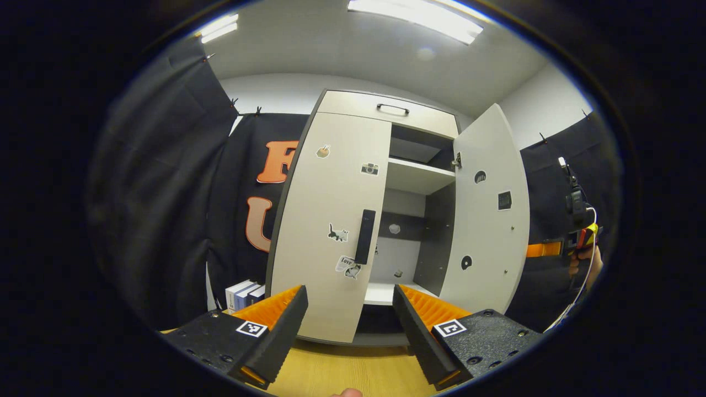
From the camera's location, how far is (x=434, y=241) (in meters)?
0.587

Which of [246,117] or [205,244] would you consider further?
[246,117]

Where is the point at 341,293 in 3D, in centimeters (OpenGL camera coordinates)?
(-2.9, -27.5, -40.3)

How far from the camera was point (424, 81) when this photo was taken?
4.995ft

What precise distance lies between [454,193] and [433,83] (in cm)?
201.1

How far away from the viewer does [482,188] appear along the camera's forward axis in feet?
1.147

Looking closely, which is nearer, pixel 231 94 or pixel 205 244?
pixel 205 244

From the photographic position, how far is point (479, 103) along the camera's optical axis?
1.542 m

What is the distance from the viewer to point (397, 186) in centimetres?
68.2

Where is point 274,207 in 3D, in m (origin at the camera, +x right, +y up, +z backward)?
(-0.405, -0.039, -0.861)

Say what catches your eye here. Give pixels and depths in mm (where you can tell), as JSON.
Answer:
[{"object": "cabinet", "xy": [353, 221], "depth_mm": 444}, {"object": "shelves", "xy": [417, 173], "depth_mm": 525}, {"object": "tabletop", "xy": [353, 370]}]

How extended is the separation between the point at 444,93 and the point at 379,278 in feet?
7.866

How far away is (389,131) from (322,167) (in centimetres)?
24.4

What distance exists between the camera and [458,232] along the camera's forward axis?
43.4 centimetres

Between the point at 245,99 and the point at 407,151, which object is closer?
the point at 407,151

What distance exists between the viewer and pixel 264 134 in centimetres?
95.1

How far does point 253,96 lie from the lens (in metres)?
1.474

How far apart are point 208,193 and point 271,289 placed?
0.775m
